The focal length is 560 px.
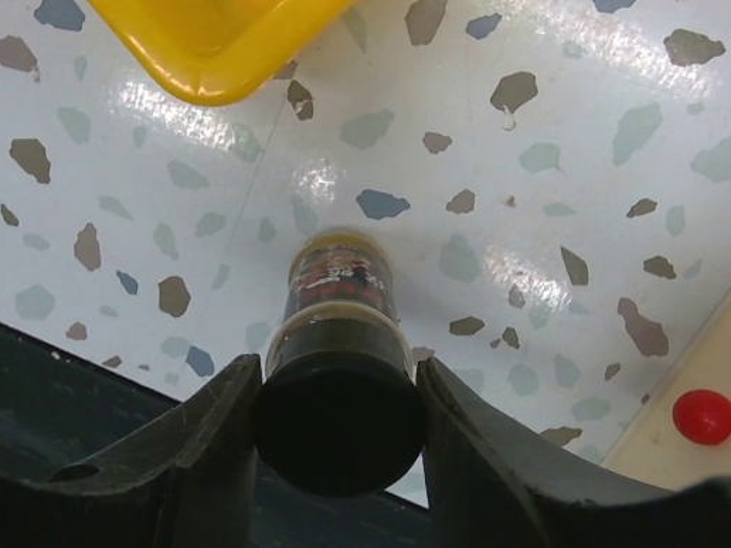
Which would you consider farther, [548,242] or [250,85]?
[548,242]

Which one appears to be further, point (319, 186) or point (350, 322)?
point (319, 186)

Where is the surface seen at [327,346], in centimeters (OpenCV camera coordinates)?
(-0.8, 1.6, 12.4)

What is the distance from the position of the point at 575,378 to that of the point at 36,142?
23.8 cm

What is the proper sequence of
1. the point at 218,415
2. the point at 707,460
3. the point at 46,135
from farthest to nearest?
the point at 46,135, the point at 707,460, the point at 218,415

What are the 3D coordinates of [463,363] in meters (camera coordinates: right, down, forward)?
(0.041, 0.038, 0.234)

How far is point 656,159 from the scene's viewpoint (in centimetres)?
20.1

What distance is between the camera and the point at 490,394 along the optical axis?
238 millimetres

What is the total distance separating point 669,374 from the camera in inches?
8.98

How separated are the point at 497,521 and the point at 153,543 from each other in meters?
0.044

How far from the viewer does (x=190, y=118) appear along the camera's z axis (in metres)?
0.209

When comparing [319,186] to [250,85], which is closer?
[250,85]

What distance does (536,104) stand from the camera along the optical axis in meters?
0.198

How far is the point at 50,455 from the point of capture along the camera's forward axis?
0.264 m

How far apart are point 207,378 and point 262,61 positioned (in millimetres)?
152

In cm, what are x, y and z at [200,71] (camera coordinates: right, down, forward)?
(-4.3, -5.2, 14.4)

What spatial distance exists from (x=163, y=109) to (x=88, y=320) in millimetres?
101

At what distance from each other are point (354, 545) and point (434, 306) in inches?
5.23

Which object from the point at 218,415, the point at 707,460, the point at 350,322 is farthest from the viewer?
the point at 707,460

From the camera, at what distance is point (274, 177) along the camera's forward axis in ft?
0.702

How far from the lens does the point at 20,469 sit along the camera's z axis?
0.878 ft

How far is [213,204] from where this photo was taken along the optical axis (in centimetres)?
21.9

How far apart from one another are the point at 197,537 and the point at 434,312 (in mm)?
158
